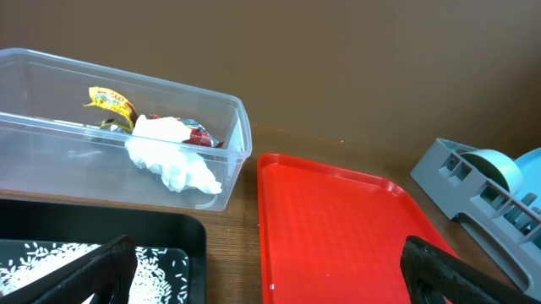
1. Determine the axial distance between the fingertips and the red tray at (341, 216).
26.4 centimeters.
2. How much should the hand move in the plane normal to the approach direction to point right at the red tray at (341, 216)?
Right by 10.7 centimeters, down by 20.1 centimeters.
